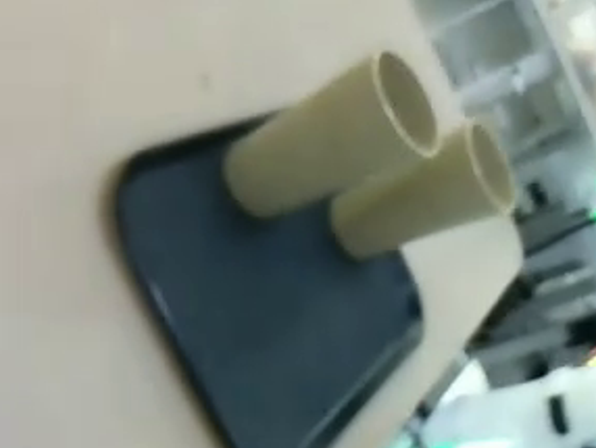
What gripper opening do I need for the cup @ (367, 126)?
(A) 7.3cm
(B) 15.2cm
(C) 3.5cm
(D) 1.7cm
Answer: A
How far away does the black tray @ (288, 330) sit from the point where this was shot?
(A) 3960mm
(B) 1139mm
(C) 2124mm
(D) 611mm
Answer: D
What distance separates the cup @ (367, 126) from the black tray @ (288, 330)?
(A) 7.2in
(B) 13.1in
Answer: A
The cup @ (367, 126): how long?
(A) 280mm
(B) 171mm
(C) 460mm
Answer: B
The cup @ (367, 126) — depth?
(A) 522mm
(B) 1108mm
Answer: A
